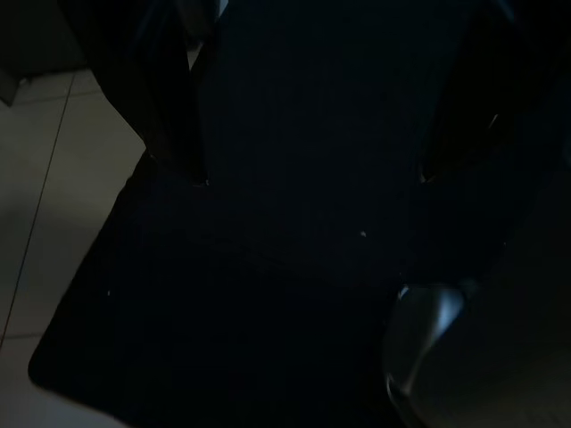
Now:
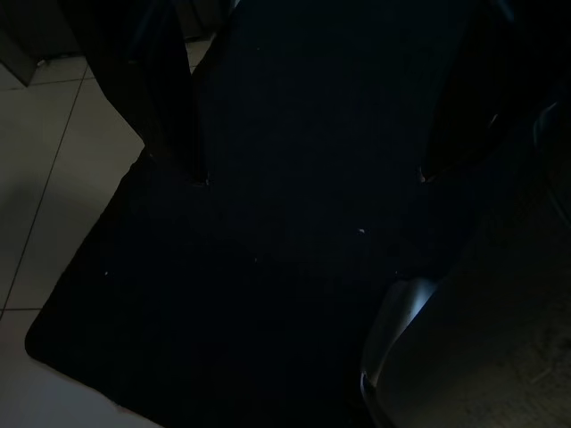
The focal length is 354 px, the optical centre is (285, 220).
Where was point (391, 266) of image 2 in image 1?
[396, 268]
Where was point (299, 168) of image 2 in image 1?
[297, 176]
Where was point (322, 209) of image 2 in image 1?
[323, 216]
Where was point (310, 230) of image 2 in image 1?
[313, 238]
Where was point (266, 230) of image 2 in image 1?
[269, 240]
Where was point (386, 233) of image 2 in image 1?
[389, 236]
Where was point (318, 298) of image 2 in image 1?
[326, 305]
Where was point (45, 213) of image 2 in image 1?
[39, 236]
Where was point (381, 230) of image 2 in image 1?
[383, 234]
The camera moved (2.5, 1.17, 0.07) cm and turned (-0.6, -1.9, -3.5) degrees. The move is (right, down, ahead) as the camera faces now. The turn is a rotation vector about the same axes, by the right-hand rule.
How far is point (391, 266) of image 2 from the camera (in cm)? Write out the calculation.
Same point in image 1: (396, 268)
Lens distortion: small
Corrected for the turn = (396, 268) rotated by (0.6, 1.9, 3.5) degrees = (406, 272)
Parallax in x = 406 − 391 = 15 px
Pixels from centre = 406 − 285 = 121 px
Depth = (focal length × move right − pixels from centre × move ahead) ÷ parallax = (354 × 2.5 − 121 × 0.07) ÷ 15 = (885 − 8.47) ÷ 15 = 876.53 ÷ 15 = 58.4 cm
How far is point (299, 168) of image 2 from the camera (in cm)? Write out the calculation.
Same point in image 1: (297, 176)
Lens distortion: small
Corrected for the turn = (297, 176) rotated by (0.6, 1.9, 3.5) degrees = (312, 173)
Parallax in x = 312 − 299 = 13 px
Pixels from centre = 312 − 285 = 27 px
Depth = (focal length × move right − pixels from centre × move ahead) ÷ parallax = (354 × 2.5 − 27 × 0.07) ÷ 13 = (885 − 1.89) ÷ 13 = 883.11 ÷ 13 = 67.9 cm
